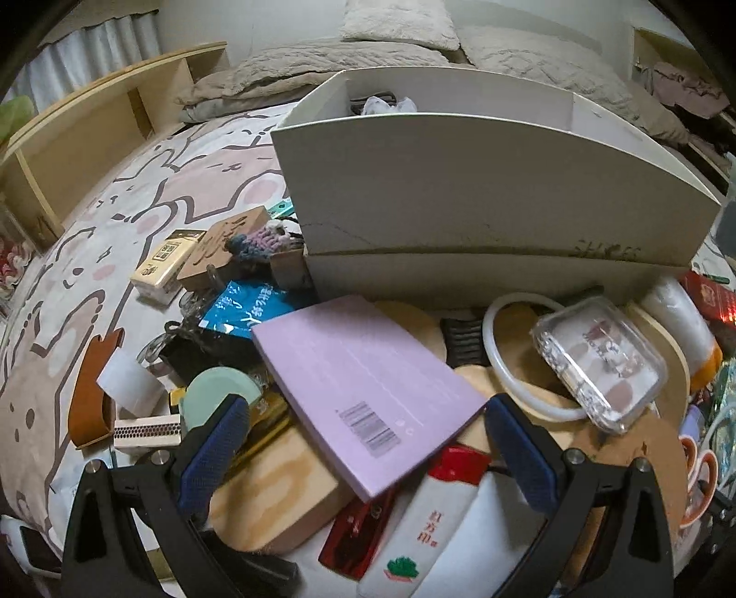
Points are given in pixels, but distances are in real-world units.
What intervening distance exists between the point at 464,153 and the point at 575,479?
0.118m

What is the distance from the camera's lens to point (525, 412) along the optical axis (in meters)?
0.107

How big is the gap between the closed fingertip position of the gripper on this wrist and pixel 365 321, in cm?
3.3

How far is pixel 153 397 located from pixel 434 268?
182 millimetres

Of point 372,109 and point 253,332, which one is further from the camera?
point 372,109

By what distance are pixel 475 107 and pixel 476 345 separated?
31.1 cm

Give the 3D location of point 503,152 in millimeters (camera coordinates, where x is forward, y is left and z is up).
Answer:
(90, -56, 66)

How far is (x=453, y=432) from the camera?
96 millimetres

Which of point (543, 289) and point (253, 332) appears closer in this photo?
point (253, 332)

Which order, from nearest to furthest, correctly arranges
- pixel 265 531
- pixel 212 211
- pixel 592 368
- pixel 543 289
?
pixel 265 531
pixel 592 368
pixel 543 289
pixel 212 211

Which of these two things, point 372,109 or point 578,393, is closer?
point 578,393

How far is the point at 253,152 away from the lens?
1.295 ft

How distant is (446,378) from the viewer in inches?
4.54

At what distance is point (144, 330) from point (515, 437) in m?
0.256

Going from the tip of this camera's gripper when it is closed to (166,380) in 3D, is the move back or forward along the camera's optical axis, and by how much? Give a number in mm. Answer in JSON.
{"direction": "forward", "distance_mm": 21}

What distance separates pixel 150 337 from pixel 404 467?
20.7 centimetres

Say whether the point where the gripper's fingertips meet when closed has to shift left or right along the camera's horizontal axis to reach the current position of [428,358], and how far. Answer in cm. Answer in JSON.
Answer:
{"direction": "right", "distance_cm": 2.8}

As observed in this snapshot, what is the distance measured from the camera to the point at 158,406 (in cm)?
13.9

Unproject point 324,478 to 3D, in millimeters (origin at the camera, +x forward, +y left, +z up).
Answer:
(96, 16, -64)

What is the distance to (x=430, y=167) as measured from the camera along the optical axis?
10.1 centimetres

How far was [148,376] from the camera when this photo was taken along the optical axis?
12.9cm

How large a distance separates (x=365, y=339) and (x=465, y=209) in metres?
0.075

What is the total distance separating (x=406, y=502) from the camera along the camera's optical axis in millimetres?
105

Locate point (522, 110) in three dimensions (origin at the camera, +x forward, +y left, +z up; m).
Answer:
(0.247, -0.202, 0.261)

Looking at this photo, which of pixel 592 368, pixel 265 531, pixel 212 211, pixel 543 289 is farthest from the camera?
pixel 212 211

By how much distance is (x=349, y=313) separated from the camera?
14.2 centimetres

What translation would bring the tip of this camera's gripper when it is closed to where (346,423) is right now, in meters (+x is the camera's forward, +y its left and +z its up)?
(-0.033, 0.006, -0.004)
